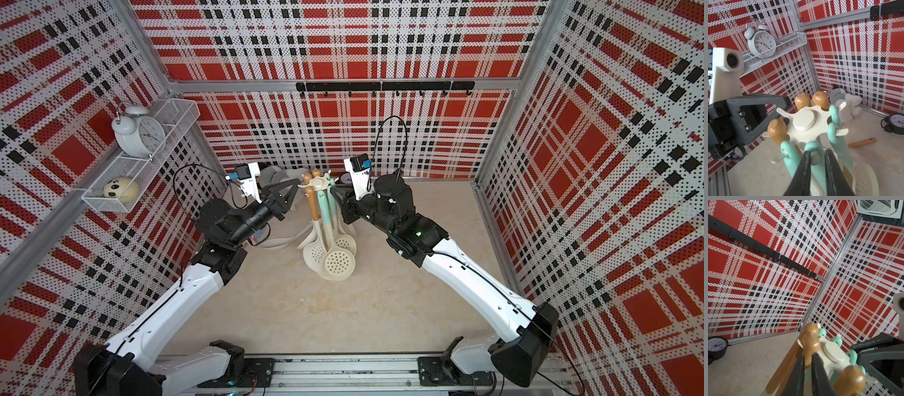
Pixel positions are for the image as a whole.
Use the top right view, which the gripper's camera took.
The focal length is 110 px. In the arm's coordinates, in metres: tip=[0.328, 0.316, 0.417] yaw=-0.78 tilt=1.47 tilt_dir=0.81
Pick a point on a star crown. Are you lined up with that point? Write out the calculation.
Star crown: pixel (804, 119)
Going straight down, the gripper lands at: (818, 161)
Gap right in the picture ≈ -0.016 m
Gap up in the picture ≈ 0.045 m
Picture right, in the arm's axes = (cos(yaw), sin(yaw)) = (cos(-0.78), sin(-0.78)) = (0.711, -0.703)
Picture up, in the arm's axes = (-sin(yaw), cos(yaw)) = (0.703, 0.711)
Move = gap right * picture right + gap up * picture up = -0.016 * (0.711, -0.703) + 0.045 * (0.703, 0.711) = (0.020, 0.043) m
New position = tip + move = (0.328, 0.316) + (0.020, 0.043) = (0.348, 0.359) m
Length of the move = sqrt(0.020^2 + 0.043^2) = 0.047 m
Lined up (within 0.02 m)? 0.047 >= 0.02, so no
